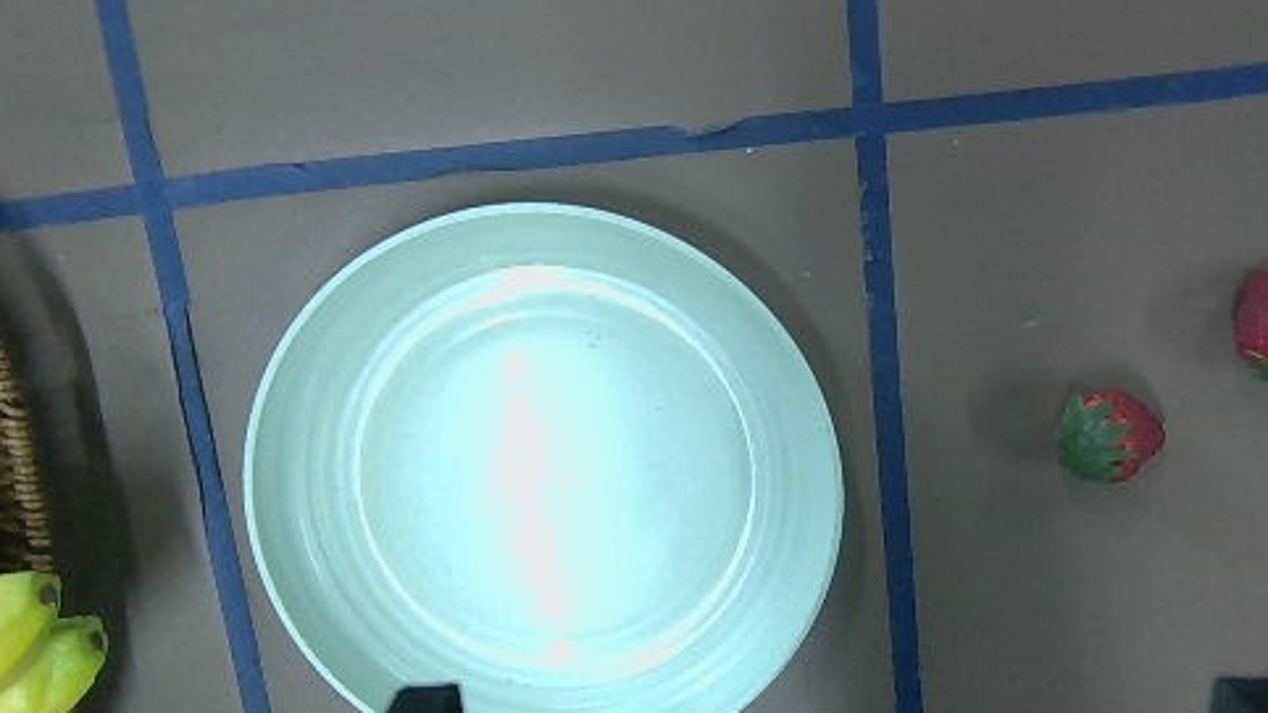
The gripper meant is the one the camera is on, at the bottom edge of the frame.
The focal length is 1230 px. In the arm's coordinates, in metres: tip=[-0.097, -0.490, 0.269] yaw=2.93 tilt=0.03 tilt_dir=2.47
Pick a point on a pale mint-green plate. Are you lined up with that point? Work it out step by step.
Pale mint-green plate: pixel (543, 480)
Going straight down, the gripper lands at: (780, 363)
Error right in the picture ≈ -0.082 m
Error up in the picture ≈ -0.043 m
Picture right, in the arm's axes = (cos(yaw), sin(yaw)) = (cos(2.93), sin(2.93)) = (-0.978, 0.210)
Picture up, in the arm's axes = (-sin(yaw), cos(yaw)) = (-0.210, -0.978)
Move = error right * picture right + error up * picture up = -0.082 * (-0.978, 0.210) + (-0.043) * (-0.210, -0.978) = (0.089, 0.025) m
Target = tip + move = (-0.097, -0.490) + (0.089, 0.025) = (-0.008, -0.465) m
Distance to move = sqrt(0.089^2 + 0.025^2) = 0.092 m
Lined up (within 0.02 m)? 0.092 >= 0.02, so no
